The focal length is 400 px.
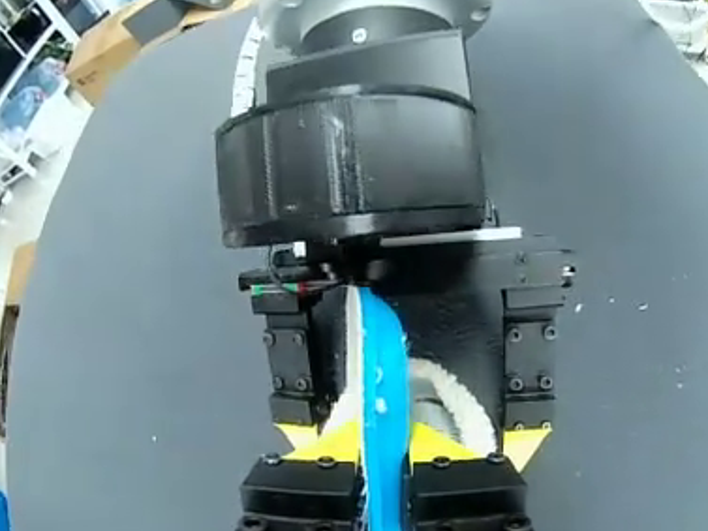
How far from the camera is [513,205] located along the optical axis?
21.3 cm

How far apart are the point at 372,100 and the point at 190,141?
302mm

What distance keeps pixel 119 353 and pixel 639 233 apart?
0.349 m

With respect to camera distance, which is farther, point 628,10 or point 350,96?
point 628,10

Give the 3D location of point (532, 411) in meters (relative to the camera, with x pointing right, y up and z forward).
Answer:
(0.066, -0.055, 0.131)

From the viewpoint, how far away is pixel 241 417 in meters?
0.204

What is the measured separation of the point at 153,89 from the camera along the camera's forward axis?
39.4 centimetres

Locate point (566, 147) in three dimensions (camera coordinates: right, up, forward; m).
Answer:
(0.133, 0.077, 0.218)

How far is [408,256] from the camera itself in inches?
5.24

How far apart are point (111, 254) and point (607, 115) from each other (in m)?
0.398

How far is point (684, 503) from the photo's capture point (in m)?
0.120

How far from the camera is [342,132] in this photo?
0.225ft

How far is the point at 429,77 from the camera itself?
106 mm

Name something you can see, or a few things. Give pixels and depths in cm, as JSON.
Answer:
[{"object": "blue insole", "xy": [380, 372], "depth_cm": 10.8}]

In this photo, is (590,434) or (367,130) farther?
(590,434)

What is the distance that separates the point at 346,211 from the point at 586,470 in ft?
0.566

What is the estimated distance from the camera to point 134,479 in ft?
0.673

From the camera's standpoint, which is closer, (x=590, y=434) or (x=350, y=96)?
(x=350, y=96)
